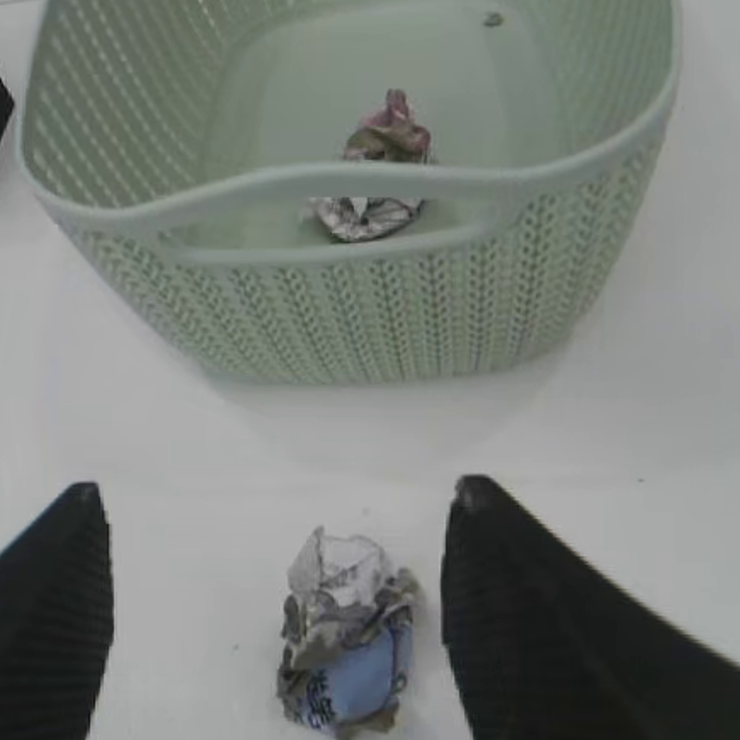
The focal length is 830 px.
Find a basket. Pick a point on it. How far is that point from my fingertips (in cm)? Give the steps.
Where the fingertips would meet: pixel (270, 502), depth ≈ 12.1 cm
Basket: pixel (204, 80), depth ≈ 32.1 cm
Ahead = object depth - fingertip depth = 32.1 - 12.1 = 20.0 cm
Right of the fingertips ≈ -2.7 cm
Down from the fingertips ≈ -12.0 cm
Straight-line distance = √(ahead² + right² + down²) = √(20.0² + (-2.7)² + (-12.0)²) = 23.5 cm
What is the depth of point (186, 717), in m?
0.206
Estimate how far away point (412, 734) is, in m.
0.192
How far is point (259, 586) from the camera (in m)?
0.220
